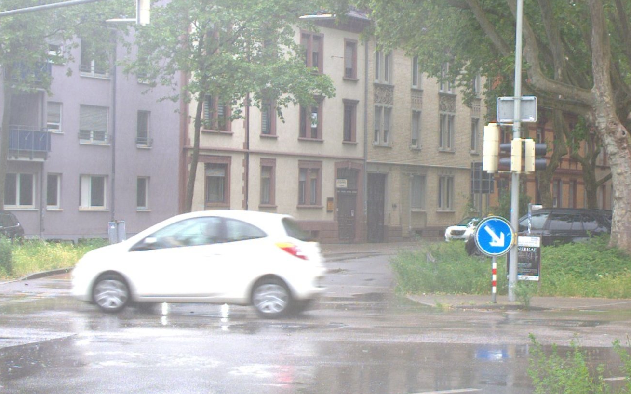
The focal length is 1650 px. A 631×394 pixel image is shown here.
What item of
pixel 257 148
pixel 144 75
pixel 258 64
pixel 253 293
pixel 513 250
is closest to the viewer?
pixel 253 293

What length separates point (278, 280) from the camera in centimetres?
2263

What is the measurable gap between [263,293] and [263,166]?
5498 cm

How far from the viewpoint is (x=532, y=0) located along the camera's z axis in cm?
3805

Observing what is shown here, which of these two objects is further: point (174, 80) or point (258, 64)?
point (174, 80)

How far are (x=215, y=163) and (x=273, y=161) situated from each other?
4.90 metres

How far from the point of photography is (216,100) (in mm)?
67010

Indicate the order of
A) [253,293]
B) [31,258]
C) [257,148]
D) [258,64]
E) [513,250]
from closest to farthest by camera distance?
[253,293] → [513,250] → [31,258] → [258,64] → [257,148]

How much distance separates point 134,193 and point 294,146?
12811 mm

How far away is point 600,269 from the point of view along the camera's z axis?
111 ft

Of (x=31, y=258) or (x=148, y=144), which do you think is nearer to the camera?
(x=31, y=258)

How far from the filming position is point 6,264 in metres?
35.7

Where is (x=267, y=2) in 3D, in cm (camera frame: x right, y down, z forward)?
(-183, -745, 6360)

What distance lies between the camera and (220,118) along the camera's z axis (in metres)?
68.0

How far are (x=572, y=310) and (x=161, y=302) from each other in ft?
25.9

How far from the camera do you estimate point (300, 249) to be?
2259 centimetres

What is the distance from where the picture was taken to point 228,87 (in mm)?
64395

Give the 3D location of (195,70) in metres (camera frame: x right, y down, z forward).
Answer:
(-5.28, -5.54, 72.93)

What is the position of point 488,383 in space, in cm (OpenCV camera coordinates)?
(288, 309, 2753)

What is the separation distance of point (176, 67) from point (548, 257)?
3491 cm

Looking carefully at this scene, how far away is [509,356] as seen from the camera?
27614 mm

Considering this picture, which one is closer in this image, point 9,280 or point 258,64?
point 9,280

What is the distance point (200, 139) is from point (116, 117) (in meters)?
5.66
